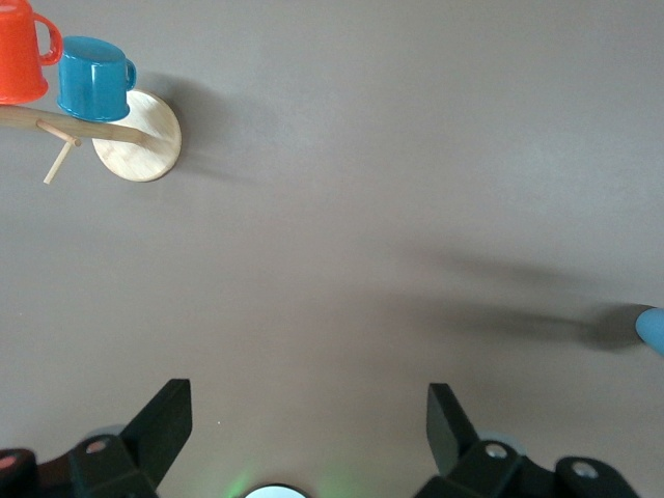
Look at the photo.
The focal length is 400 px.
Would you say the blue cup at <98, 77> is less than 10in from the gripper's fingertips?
no

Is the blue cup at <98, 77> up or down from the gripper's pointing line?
up

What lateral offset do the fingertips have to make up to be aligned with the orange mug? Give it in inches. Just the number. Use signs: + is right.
-9.9

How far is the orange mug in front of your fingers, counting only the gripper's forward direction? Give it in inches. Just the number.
7.4

